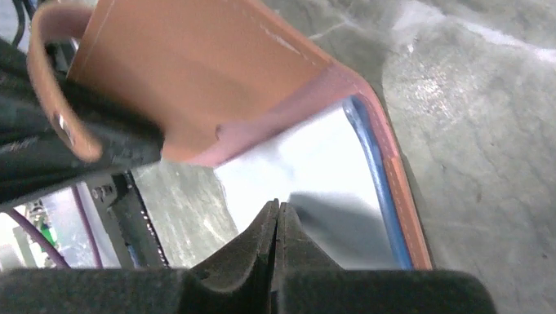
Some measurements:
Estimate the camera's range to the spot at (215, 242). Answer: ~22.5 cm.
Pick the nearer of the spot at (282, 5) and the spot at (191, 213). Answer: The spot at (282, 5).
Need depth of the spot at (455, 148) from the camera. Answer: ~10.2 cm.
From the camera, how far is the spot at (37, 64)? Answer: ~10.7 cm.
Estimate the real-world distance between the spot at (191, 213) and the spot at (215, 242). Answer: ~2.9 cm.
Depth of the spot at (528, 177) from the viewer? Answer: ~8.9 cm.
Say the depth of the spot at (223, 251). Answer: ~9.1 cm.
